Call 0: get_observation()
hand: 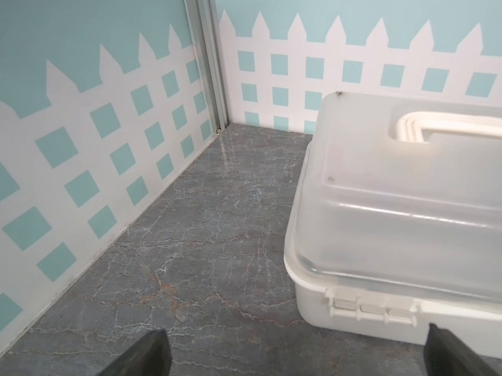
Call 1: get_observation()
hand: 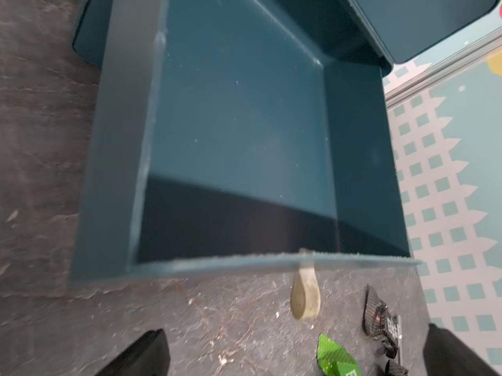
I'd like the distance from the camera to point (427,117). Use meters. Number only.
0.67
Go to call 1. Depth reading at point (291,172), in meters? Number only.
0.20
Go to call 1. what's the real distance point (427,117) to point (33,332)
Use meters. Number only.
0.83
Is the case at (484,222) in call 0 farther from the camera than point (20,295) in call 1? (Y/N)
N
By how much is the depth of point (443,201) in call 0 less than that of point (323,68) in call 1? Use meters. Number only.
0.13
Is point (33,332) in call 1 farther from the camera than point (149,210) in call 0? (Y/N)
N
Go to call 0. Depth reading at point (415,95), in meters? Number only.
0.38
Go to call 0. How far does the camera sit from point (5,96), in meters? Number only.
0.26
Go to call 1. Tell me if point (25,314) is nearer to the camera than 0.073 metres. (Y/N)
N
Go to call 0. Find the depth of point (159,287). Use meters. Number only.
0.26
